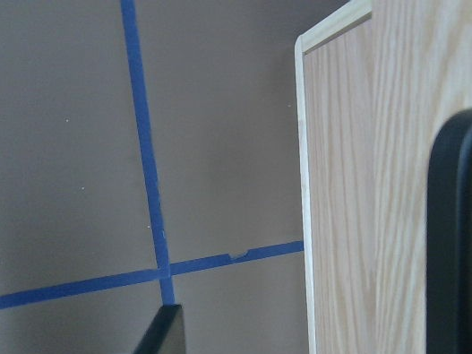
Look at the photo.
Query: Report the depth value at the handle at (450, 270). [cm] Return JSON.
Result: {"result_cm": 11.2}
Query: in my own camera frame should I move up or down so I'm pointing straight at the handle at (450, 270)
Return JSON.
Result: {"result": "up"}
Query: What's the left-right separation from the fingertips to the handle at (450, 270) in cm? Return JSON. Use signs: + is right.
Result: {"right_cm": 3.5}
